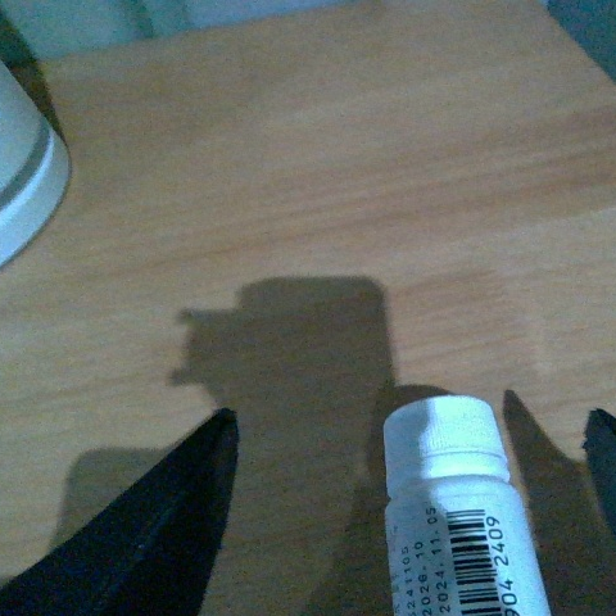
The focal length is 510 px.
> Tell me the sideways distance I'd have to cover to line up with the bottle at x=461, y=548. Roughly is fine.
Best guess: 1 cm right.
